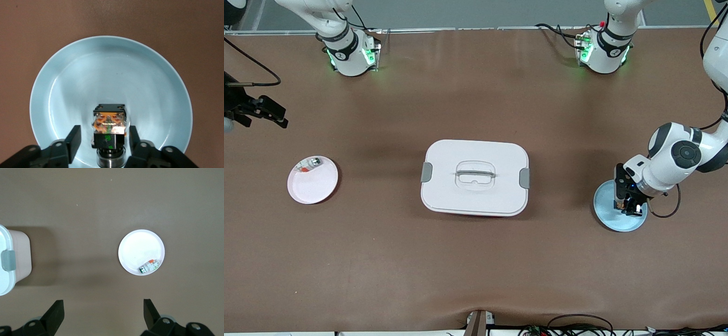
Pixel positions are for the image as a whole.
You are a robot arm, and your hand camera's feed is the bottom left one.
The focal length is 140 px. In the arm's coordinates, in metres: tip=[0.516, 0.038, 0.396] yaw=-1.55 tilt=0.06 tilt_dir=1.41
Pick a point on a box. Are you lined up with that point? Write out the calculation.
Box: pixel (7, 277)
Going straight down, the gripper lands at: (115, 256)
Offset right in the image ≈ -0.338 m
Offset up in the image ≈ -0.043 m
Image right, in the arm's axes = (cos(yaw), sin(yaw)) = (cos(-1.55), sin(-1.55)) = (0.021, -1.000)
Image up, in the arm's axes = (-sin(yaw), cos(yaw)) = (1.000, 0.021)
Move = offset right × image right + offset up × image up = -0.338 × (0.021, -1.000) + (-0.043) × (1.000, 0.021) = (-0.050, 0.337) m
Target = tip + move = (0.516, 0.038) + (-0.050, 0.337) = (0.466, 0.375) m
Length of the move = √((-0.050)² + 0.337²) = 0.341 m
Lined up (within 0.02 m)? 0.341 ≥ 0.02, so no
